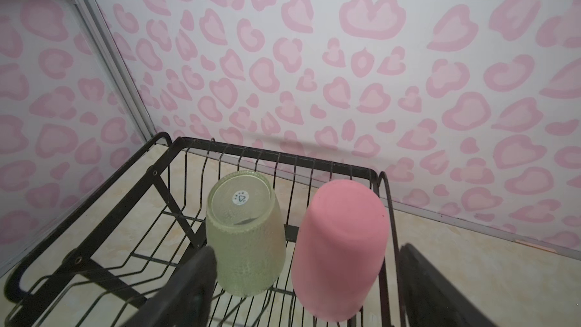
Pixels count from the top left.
Prompt: So is the smooth opaque pink cup seen at x=343, y=232 left of the fingers, or right of them?
Response: Right.

